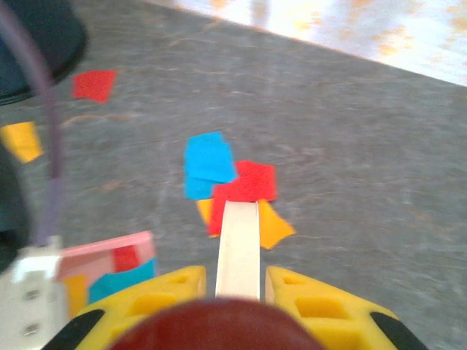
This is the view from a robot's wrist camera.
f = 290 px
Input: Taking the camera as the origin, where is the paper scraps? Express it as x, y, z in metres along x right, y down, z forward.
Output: (-0.020, -0.001, 0.340)
